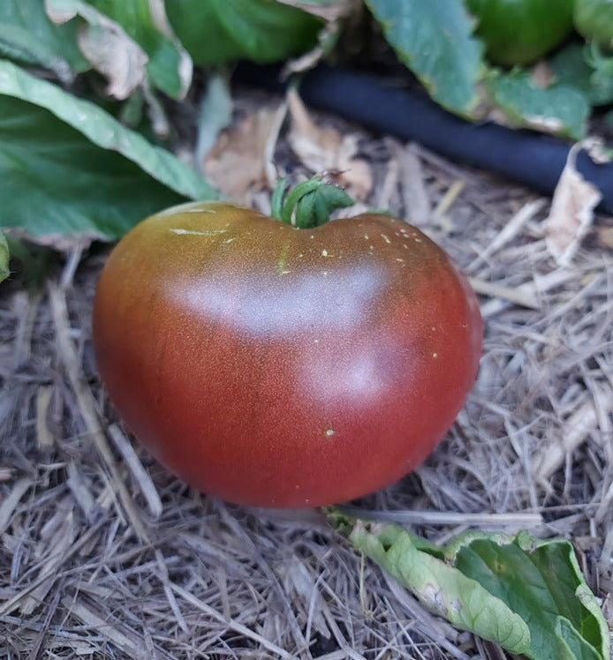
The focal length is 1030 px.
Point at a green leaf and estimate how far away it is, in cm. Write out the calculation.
Location: (442, 588)
Opposite edges: (354, 528), (529, 646)
Span in the image = √((529 − 354)² + (646 − 528)²) = 211 px
Real span ≈ 4.9 cm
Distance from the camera = focal length × real span / span in the image = 1030 × 4.9 / 211 = 23.9 cm
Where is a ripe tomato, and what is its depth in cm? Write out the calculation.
Location: (284, 350)
Opposite edges: (94, 329), (475, 371)
Span in the image = √((475 − 94)² + (371 − 329)²) = 383 px
Real span ≈ 9.1 cm
Distance from the camera = focal length × real span / span in the image = 1030 × 9.1 / 383 = 24.5 cm
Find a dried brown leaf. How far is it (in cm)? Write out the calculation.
Location: (570, 211)
Opposite edges: (561, 265), (579, 143)
Span in the image = √((579 − 561)² + (265 − 143)²) = 123 px
Real span ≈ 3.9 cm
Distance from the camera = focal length × real span / span in the image = 1030 × 3.9 / 123 = 32.7 cm
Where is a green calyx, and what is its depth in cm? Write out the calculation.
Location: (307, 202)
Opposite edges: (271, 206), (351, 198)
Span in the image = √((351 − 271)² + (206 − 198)²) = 80 px
Real span ≈ 2.0 cm
Distance from the camera = focal length × real span / span in the image = 1030 × 2.0 / 80 = 25.8 cm
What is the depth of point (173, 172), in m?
0.312
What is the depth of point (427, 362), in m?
0.247
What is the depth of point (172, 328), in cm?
24.6
